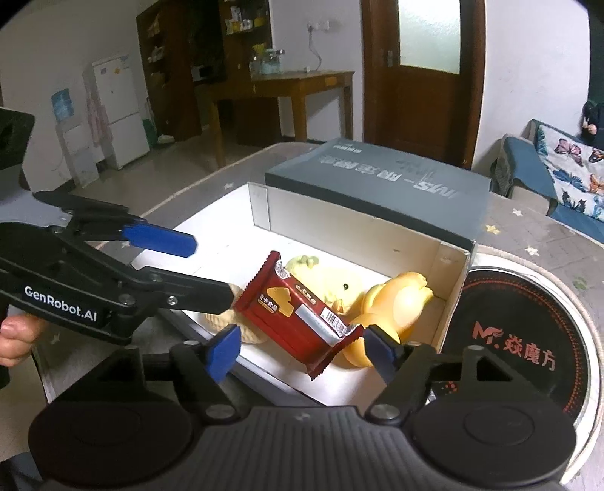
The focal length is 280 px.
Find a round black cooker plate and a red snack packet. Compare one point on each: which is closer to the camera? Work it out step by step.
Round black cooker plate: pixel (521, 332), depth ≈ 22.5 cm
Red snack packet: pixel (298, 321), depth ≈ 19.1 cm
Compare the depths: 19.1 < 22.5
Closer to the camera: red snack packet
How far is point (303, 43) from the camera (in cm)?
174.0
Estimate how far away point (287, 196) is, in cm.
31.8
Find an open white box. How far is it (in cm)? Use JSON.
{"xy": [359, 234], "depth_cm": 28.8}
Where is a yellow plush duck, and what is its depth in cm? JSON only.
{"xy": [321, 280], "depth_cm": 23.3}
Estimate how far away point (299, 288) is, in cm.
19.5
